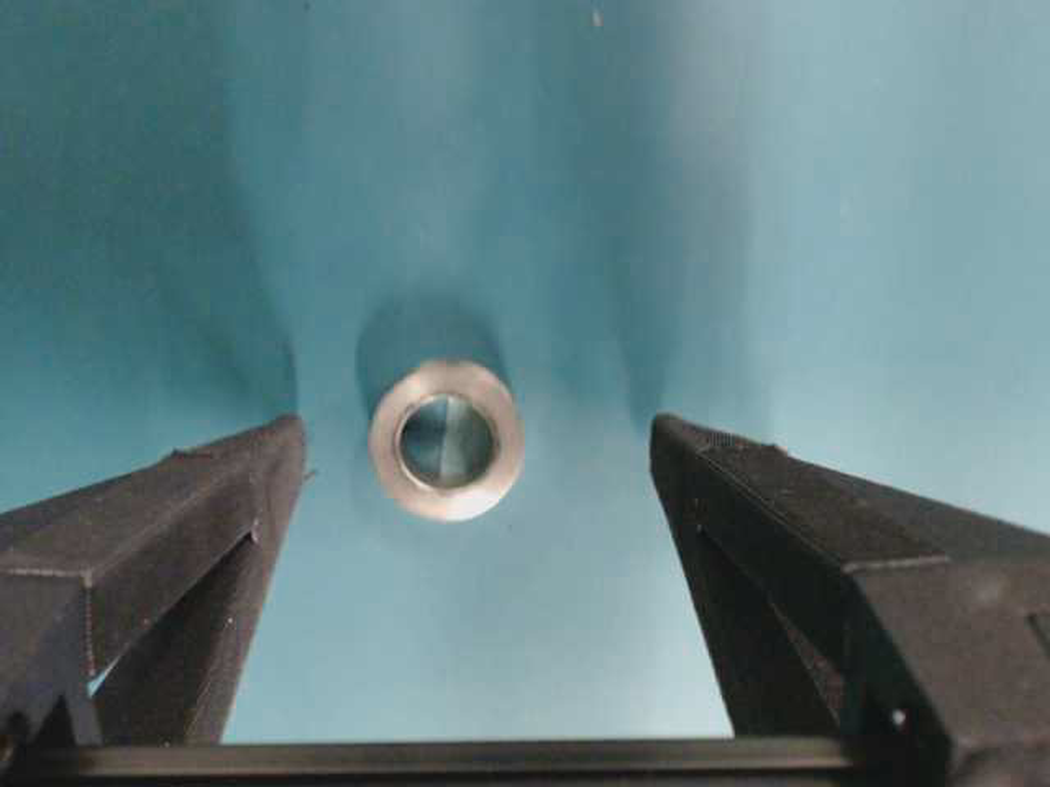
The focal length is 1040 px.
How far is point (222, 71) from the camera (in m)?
0.14
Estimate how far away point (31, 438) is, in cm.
14.7
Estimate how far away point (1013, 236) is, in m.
0.15
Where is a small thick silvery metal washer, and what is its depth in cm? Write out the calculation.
Position in the image: (465, 381)
Edges: (446, 361), (446, 520)
Span in pixels = 520 − 361 = 159 px
Actual span ≈ 2.3 cm
Distance = focal length × actual span / span in pixels = 1040 × 2.3 / 159 = 15.0 cm
